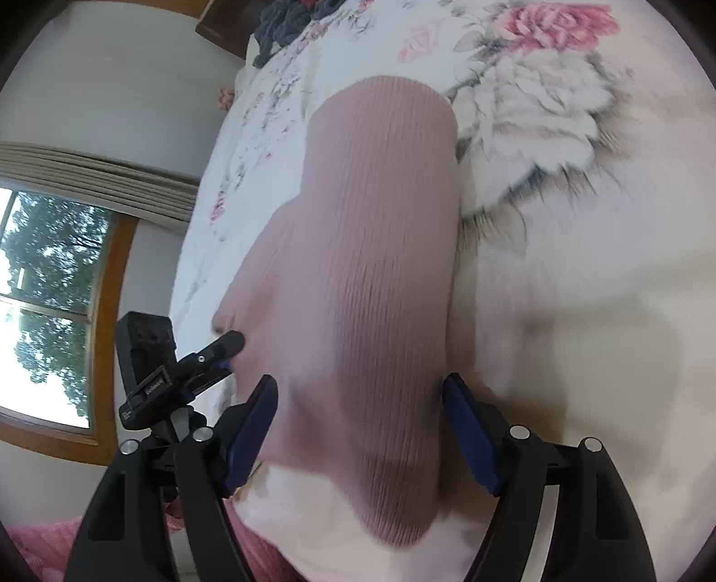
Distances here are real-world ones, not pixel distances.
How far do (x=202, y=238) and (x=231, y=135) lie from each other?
1.384 feet

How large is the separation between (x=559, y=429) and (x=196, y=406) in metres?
0.614

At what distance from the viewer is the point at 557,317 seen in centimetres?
10.2

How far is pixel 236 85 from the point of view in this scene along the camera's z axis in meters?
1.115

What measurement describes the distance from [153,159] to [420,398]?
1.781 metres

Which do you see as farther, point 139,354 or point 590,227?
point 139,354

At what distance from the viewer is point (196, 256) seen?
71.1cm

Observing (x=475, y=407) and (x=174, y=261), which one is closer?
(x=475, y=407)

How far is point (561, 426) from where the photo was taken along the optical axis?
0.089 m

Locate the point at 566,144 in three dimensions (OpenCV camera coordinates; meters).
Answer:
(0.114, -0.083, 0.106)

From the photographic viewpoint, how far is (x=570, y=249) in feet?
0.335

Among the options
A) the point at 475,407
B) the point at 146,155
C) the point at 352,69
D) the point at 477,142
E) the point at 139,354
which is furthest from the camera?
the point at 146,155

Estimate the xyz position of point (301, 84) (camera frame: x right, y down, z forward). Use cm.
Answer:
(-12.5, -45.6, 48.3)

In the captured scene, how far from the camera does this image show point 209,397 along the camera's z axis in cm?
42.5

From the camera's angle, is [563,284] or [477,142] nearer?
[563,284]

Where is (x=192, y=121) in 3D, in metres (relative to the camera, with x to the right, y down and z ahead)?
(-1.055, -1.093, 1.305)

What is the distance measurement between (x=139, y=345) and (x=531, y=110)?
1.099 ft

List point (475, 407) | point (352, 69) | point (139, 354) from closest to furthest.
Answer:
point (475, 407)
point (139, 354)
point (352, 69)

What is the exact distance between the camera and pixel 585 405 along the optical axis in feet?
0.272

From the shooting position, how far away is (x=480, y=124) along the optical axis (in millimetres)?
153

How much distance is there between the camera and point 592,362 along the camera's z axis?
8.5cm

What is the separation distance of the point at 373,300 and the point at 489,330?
6.4cm

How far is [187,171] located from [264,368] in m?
1.638
